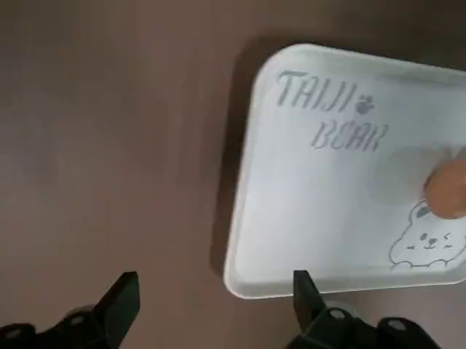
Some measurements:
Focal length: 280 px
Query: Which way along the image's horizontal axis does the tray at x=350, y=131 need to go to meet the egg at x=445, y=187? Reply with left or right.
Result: right
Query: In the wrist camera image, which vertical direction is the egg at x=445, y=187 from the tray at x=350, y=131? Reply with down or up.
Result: down
